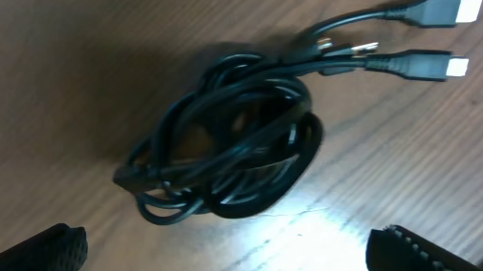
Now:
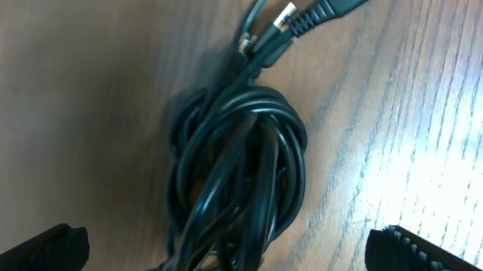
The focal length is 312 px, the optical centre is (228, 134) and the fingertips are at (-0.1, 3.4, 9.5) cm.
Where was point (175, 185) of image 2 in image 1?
[179, 114]
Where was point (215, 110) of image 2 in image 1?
[259, 78]
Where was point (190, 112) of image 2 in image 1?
[237, 63]
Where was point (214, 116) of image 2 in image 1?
[258, 81]
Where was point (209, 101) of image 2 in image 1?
[260, 67]
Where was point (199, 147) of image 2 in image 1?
[226, 98]
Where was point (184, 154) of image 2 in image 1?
[209, 95]
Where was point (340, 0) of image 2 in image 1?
[415, 67]
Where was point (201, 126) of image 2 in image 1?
[242, 80]
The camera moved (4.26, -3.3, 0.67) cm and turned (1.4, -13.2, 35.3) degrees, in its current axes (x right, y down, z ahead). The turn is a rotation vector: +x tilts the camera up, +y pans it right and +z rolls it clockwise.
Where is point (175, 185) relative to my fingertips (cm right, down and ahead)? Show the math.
Match in image 1: (179, 114)
Lens distortion: small
Corrected for the turn = (179, 114) rotated by (-1.4, 13.2, -35.3) degrees = (247, 132)
Parallax in x = 247 − 175 = 72 px
Pixels from centre = 247 − 228 = 19 px
Depth = (focal length × move right − pixels from centre × move ahead) / parallax = (312 × 4.26 − 19 × 0.67) / 72 = (1329.12 − 12.73) / 72 = 1316.39 / 72 = 18.3 cm
Right of the camera = (x − centre x) × depth / focal length = (175 − 228) × 18.3 / 312 = -3.1 cm
Down from the camera = (y − centre y) × depth / focal length = (185 − 134) × 18.3 / 312 = 3.0 cm
Offset = (right, down, depth) − fingertips = (-3.1, 3.0, 18.3) − (-0.1, 3.4, 9.5) = (-3.0, -0.4, 8.8) cm
If I closed now, would that point be between the fingertips? no
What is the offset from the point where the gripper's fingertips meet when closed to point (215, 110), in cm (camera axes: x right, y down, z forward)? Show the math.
Match in image 1: (259, 78)
Lens distortion: small
Corrected for the turn = (259, 78) rotated by (-1.4, 13.2, -35.3) degrees = (292, 54)
Parallax in x = 292 − 215 = 77 px
Pixels from centre = 292 − 228 = 64 px
Depth = (focal length × move right − pixels from centre × move ahead) / parallax = (312 × 4.26 − 64 × 0.67) / 77 = (1329.12 − 42.88) / 77 = 1286.24 / 77 = 16.7 cm
Right of the camera = (x − centre x) × depth / focal length = (215 − 228) × 16.7 / 312 = -0.7 cm
Down from the camera = (y − centre y) × depth / focal length = (110 − 134) × 16.7 / 312 = -1.3 cm
Offset = (right, down, depth) − fingertips = (-0.7, -1.3, 16.7) − (-0.1, 3.4, 9.5) = (-0.6, -4.7, 7.2) cm
If I closed now, would that point be between the fingertips? no
